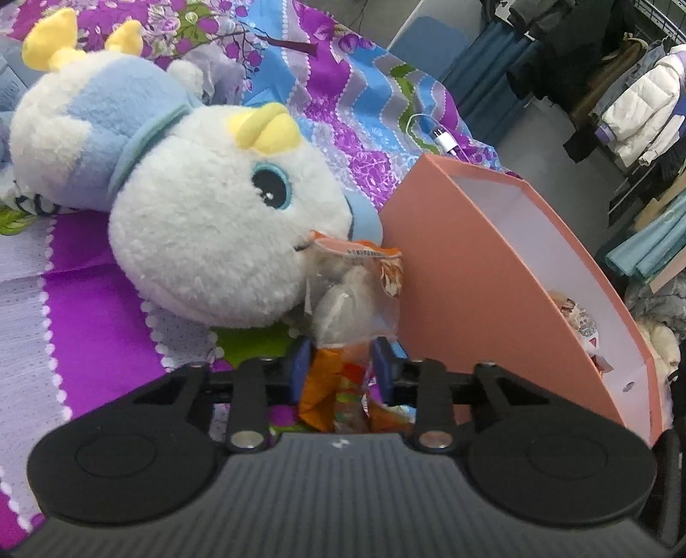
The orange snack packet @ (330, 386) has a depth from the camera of 145mm.
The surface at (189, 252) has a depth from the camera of 123mm.
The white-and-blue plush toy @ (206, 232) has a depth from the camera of 123mm.
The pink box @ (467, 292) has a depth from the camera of 199mm.
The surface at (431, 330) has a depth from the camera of 225mm.
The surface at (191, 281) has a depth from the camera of 129mm.
